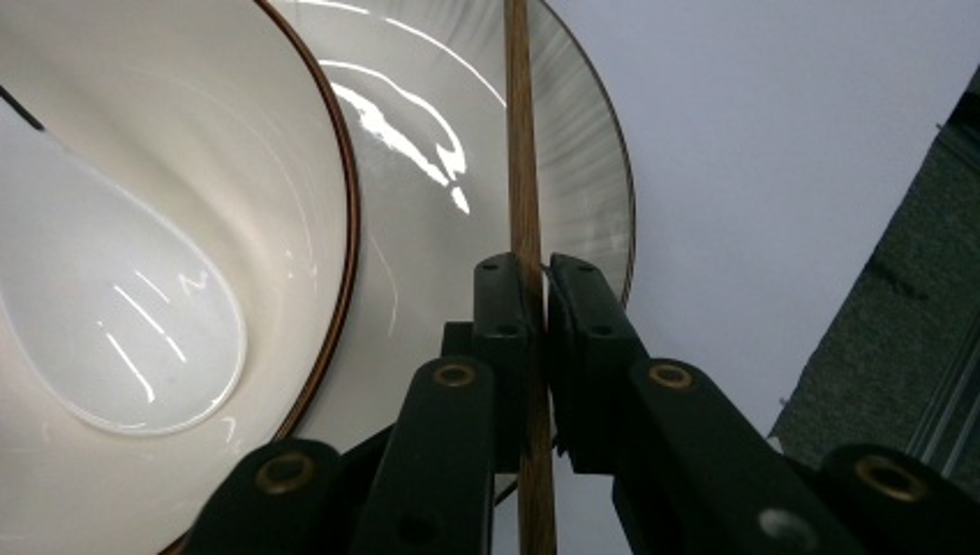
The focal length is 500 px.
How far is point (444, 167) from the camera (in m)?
0.15
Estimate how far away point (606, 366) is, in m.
0.08
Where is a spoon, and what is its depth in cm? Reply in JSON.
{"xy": [116, 324], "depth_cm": 10.9}
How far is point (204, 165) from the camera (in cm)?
12.7
